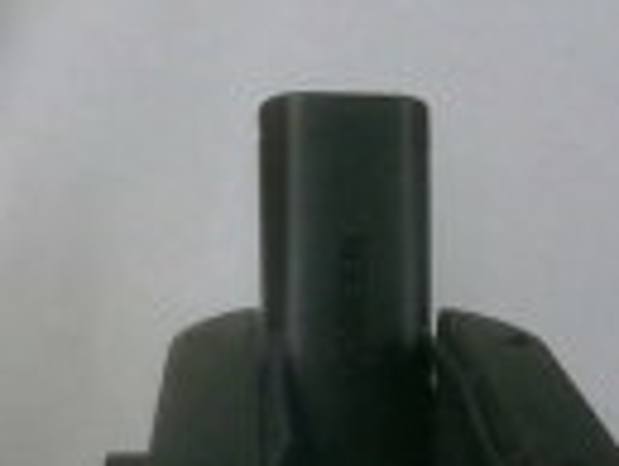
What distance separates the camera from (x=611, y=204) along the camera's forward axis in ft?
0.73

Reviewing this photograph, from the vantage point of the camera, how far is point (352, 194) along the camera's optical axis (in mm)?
94

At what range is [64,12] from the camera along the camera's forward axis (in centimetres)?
23.6

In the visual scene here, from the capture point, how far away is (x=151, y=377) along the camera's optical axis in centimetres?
19.2

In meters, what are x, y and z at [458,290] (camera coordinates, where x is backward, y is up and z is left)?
(-0.207, -0.012, -0.029)

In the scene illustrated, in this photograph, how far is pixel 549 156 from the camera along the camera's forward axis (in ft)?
0.74

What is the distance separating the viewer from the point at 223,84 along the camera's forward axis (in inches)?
9.04

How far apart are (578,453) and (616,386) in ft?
0.43

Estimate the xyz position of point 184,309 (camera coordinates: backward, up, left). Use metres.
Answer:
(-0.200, -0.015, 0.024)

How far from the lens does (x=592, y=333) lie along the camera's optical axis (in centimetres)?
20.5

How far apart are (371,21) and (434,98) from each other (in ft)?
0.08

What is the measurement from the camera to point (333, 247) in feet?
0.31

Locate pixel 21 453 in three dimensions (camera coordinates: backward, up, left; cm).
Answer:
(-18.2, -4.0, 5.2)

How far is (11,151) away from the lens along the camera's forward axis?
0.21m

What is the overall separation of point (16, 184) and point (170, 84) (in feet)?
0.13
